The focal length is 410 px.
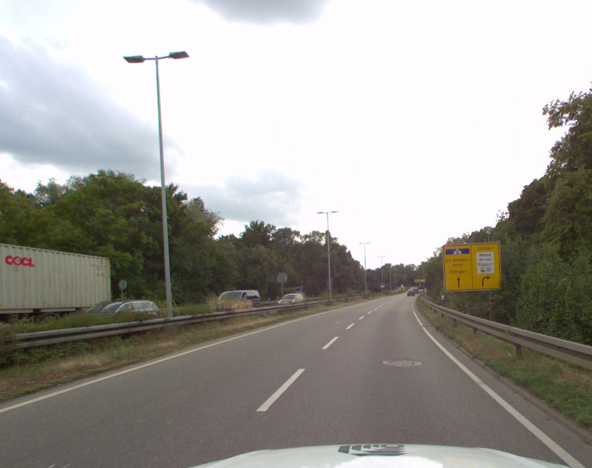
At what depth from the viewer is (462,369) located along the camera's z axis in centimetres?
743

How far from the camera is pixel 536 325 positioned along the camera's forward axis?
43.7ft

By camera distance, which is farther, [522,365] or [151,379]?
[151,379]

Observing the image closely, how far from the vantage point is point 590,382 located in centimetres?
495

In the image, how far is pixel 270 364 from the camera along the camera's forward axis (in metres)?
8.69

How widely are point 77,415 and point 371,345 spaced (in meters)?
7.90

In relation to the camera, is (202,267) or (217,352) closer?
(217,352)

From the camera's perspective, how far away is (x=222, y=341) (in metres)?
13.5

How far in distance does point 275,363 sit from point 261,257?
57410 mm

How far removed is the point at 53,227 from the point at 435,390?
42.3m

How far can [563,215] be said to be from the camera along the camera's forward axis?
20726 millimetres

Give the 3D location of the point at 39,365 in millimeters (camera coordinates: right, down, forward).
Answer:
(-5328, 2813, 9397)

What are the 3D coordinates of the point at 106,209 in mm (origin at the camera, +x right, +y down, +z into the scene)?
(-18960, -2066, 46575)

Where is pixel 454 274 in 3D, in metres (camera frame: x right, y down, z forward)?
(7.72, 1.88, 18.67)

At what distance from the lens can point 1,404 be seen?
6192mm

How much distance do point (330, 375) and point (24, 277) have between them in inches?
595

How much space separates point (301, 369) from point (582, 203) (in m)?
18.5

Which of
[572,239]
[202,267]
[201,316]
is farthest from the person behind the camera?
[202,267]

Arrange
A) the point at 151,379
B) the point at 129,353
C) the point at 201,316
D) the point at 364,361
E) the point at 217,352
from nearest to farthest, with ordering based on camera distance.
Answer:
1. the point at 151,379
2. the point at 364,361
3. the point at 129,353
4. the point at 217,352
5. the point at 201,316

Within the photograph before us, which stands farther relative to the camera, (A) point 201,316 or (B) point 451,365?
(A) point 201,316

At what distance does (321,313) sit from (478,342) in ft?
68.5

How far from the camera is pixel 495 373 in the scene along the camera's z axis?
6.65 meters

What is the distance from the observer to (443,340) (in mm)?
12151
